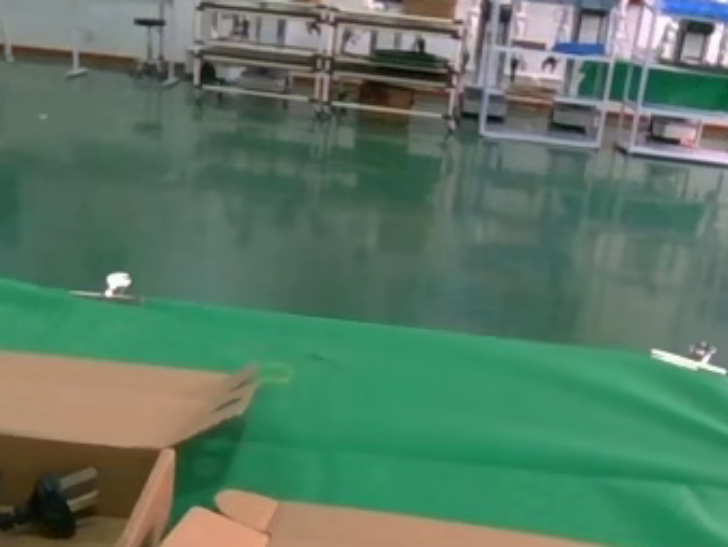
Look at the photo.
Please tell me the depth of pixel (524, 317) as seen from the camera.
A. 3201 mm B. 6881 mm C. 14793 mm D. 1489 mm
A.
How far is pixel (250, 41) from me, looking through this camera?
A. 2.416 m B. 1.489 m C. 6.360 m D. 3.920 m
C.
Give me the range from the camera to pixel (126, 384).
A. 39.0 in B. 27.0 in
B.
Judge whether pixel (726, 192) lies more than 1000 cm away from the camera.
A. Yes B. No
B.
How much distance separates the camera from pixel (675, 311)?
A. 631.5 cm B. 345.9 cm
B.
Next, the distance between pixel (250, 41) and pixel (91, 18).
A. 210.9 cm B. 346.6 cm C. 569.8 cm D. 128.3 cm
D.
